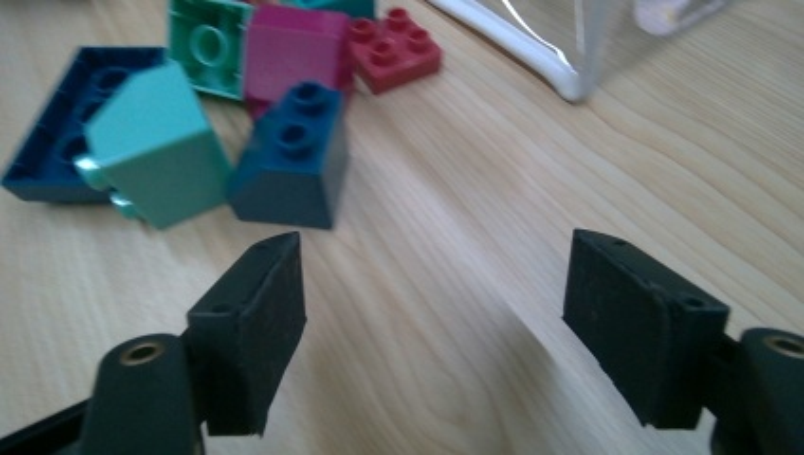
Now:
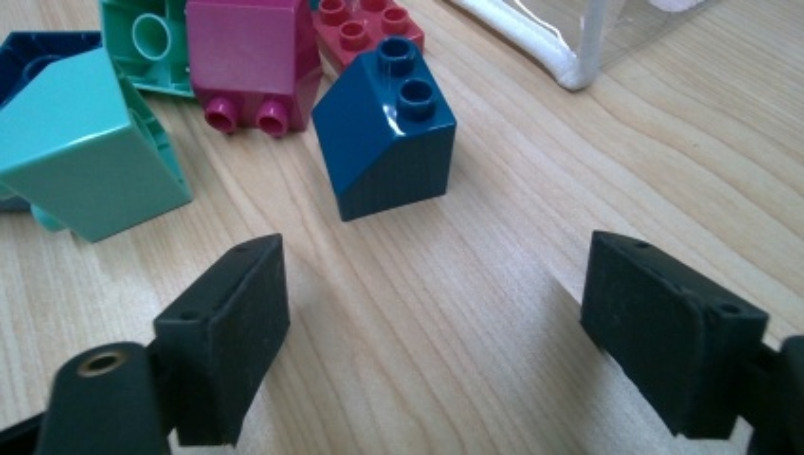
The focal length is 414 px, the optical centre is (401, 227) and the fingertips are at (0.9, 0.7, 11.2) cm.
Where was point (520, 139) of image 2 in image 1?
[529, 144]
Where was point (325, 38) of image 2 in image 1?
[357, 57]
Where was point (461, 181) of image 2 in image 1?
[479, 178]
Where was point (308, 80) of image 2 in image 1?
[343, 94]
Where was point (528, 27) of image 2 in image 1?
[532, 46]
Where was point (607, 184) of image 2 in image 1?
[605, 183]
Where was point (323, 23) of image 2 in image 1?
[356, 42]
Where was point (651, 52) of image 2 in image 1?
[639, 69]
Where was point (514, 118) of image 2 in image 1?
[523, 126]
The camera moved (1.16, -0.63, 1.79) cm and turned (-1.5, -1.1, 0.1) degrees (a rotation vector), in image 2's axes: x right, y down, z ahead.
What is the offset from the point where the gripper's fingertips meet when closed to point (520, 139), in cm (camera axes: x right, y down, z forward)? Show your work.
Same point in image 1: (529, 144)
Lens distortion: small
Without the rotation = (529, 144) rotated by (1.5, 1.1, -0.1) degrees = (538, 132)
Shift in x = 538 − 520 = 18 px
Pixels from centre = 538 − 401 = 137 px
Depth = (focal length × move right − pixels from centre × move ahead) ÷ shift = (414 × 1.16 − 137 × 1.79) ÷ 18 = (480.24 − 245.23) ÷ 18 = 235.01 ÷ 18 = 13.1 cm
Right of the camera = (x − centre x) × depth ÷ focal length = (520 − 401) × 13.1 ÷ 414 = 3.8 cm
Down from the camera = (y − centre y) × depth ÷ focal length = (139 − 227) × 13.1 ÷ 414 = -2.8 cm
From the fingertips = (right, down, depth) − fingertips = (3.8, -2.8, 13.1) − (0.9, 0.7, 11.2) = (2.9, -3.5, 1.9) cm
Between the fingers? no
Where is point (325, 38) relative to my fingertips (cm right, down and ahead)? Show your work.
Same point in image 1: (357, 57)
Lens distortion: small
Without the rotation = (357, 57) rotated by (1.5, 1.1, -0.1) degrees = (364, 45)
Shift in x = 364 − 325 = 39 px
Pixels from centre = 364 − 401 = -37 px
Depth = (focal length × move right − pixels from centre × move ahead) ÷ shift = (414 × 1.16 − (-37) × 1.79) ÷ 39 = (480.24 − (-66.23)) ÷ 39 = 546.47 ÷ 39 = 14.0 cm
Right of the camera = (x − centre x) × depth ÷ focal length = (325 − 401) × 14.0 ÷ 414 = -2.6 cm
Down from the camera = (y − centre y) × depth ÷ focal length = (38 − 227) × 14.0 ÷ 414 = -6.4 cm
From the fingertips = (right, down, depth) − fingertips = (-2.6, -6.4, 14.0) − (0.9, 0.7, 11.2) = (-3.5, -7.1, 2.8) cm
Between the fingers? no
